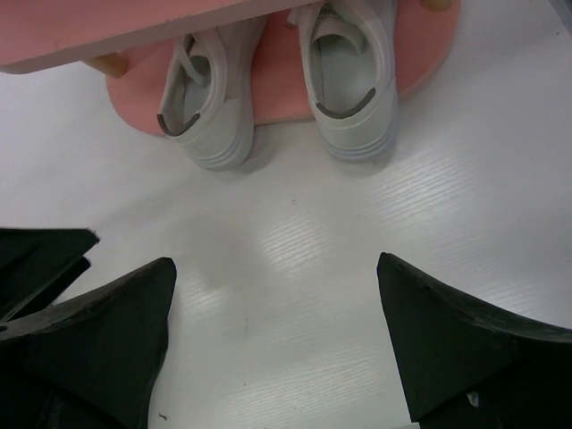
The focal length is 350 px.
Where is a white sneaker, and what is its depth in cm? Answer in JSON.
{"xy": [206, 113], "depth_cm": 29.2}
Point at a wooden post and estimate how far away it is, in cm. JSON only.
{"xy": [112, 64], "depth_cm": 39.8}
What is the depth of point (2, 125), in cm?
51.6
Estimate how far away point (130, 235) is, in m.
0.432
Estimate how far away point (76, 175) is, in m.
0.466
